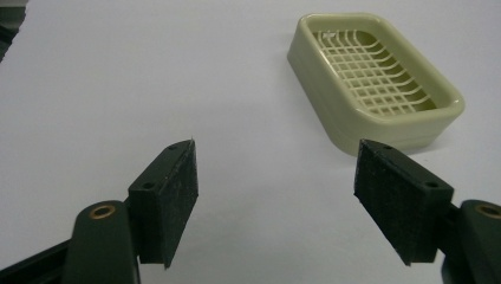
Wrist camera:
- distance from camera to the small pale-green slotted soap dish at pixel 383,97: 0.181 m
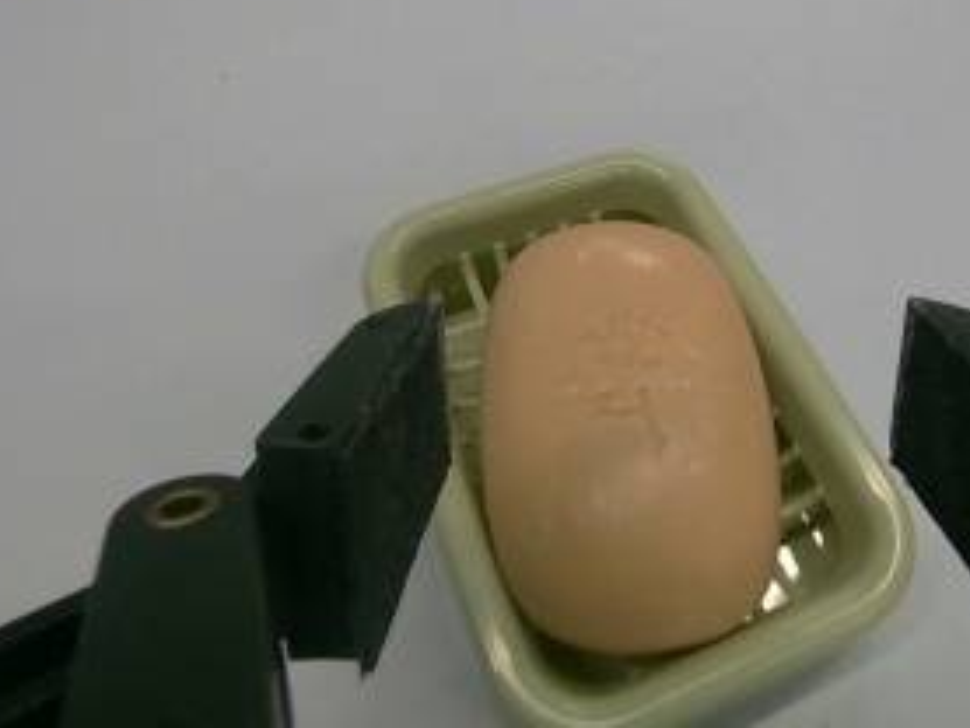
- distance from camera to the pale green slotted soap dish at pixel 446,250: 0.180 m
